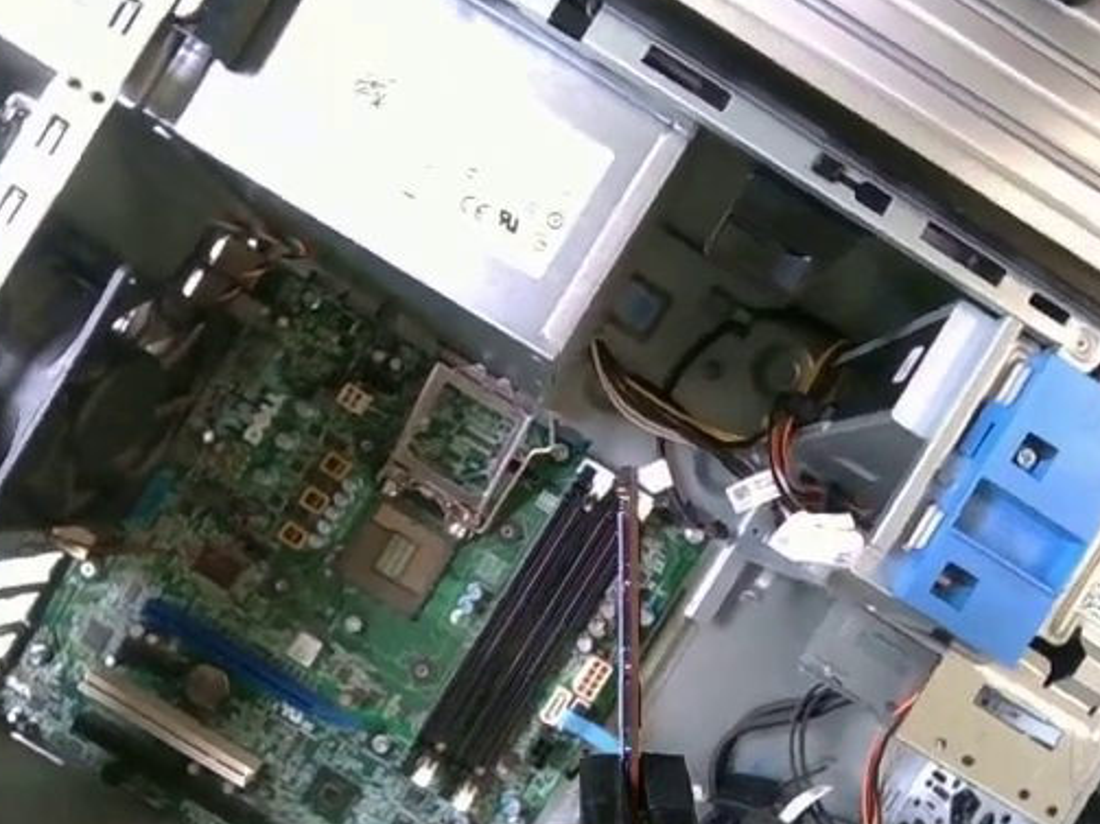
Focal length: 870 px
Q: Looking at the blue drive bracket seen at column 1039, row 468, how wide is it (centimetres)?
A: 4 centimetres
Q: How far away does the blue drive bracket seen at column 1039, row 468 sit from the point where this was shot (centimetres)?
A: 24 centimetres
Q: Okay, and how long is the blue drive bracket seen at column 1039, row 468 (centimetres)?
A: 8 centimetres
